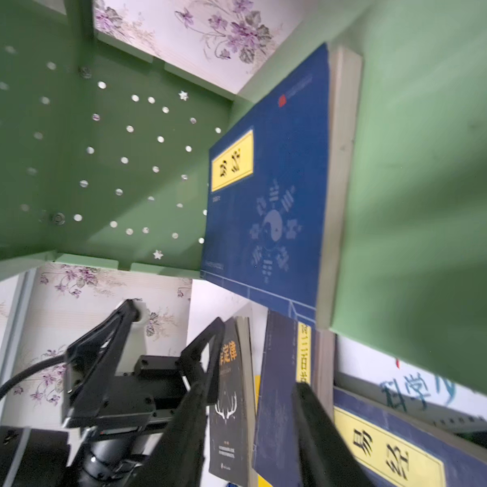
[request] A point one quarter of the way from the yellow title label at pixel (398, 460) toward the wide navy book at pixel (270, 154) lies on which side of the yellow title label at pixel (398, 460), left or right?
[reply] left
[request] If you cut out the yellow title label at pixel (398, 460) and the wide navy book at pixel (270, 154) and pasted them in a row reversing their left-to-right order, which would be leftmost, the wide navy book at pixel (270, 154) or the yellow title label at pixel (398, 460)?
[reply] the yellow title label
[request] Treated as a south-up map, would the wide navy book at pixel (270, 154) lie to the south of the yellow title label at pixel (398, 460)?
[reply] yes
